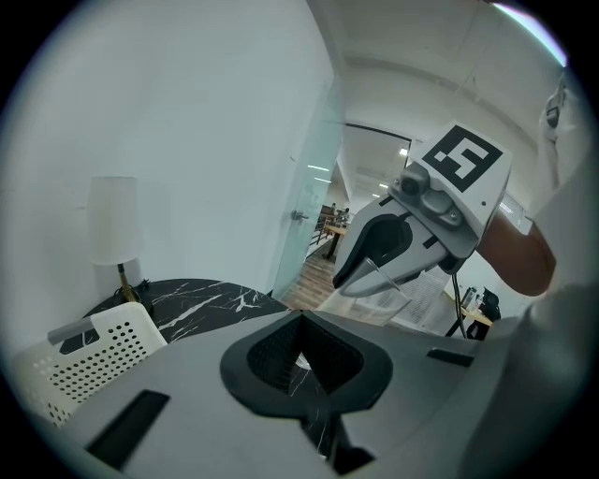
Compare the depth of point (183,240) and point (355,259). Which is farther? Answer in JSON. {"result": "point (183,240)"}
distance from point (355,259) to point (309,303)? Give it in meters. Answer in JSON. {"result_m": 1.760}
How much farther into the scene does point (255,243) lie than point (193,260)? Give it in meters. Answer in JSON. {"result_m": 0.385}
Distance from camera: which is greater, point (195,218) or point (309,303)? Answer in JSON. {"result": "point (309,303)"}
